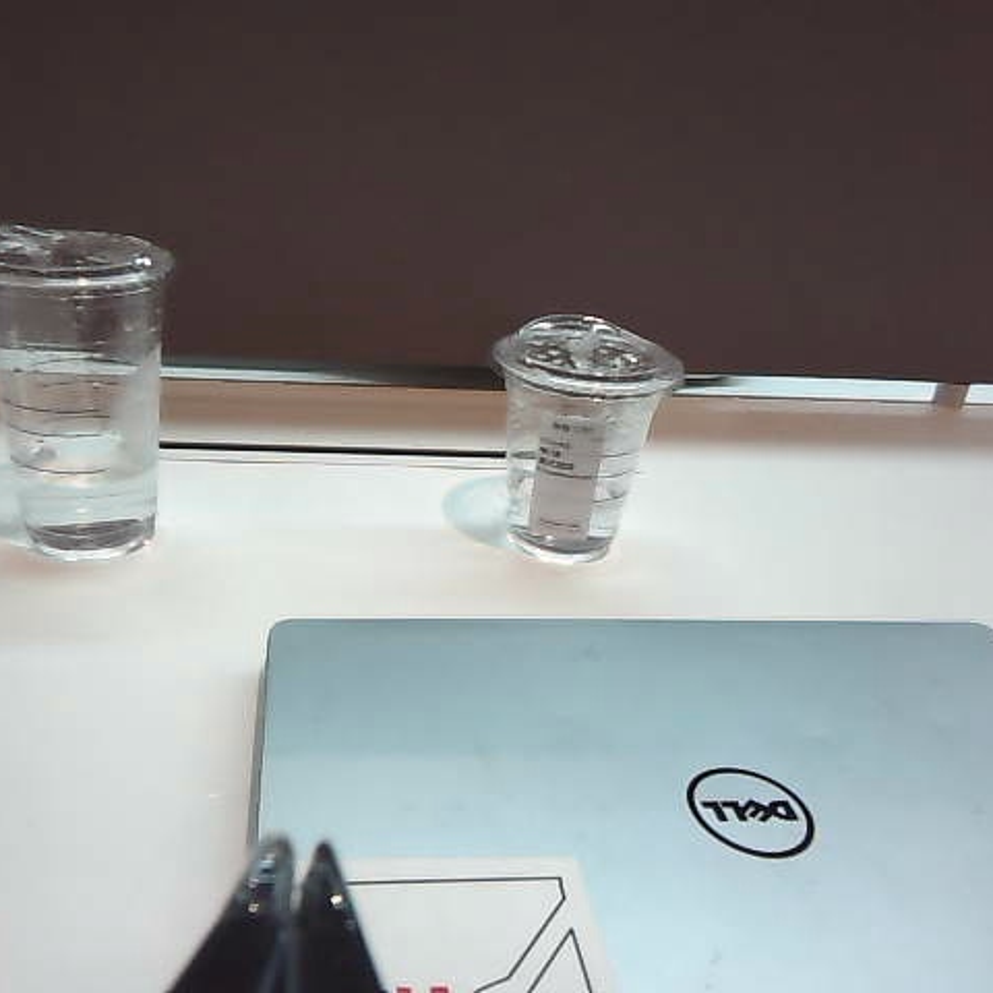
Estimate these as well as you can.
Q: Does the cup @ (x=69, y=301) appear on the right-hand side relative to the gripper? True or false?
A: false
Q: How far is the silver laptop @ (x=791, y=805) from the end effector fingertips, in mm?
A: 273mm
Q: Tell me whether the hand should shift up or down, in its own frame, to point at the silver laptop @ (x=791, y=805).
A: down
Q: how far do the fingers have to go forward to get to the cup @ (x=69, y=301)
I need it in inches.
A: 12.9in
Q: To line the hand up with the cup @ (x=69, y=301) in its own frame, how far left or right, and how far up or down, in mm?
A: left by 132mm, down by 42mm
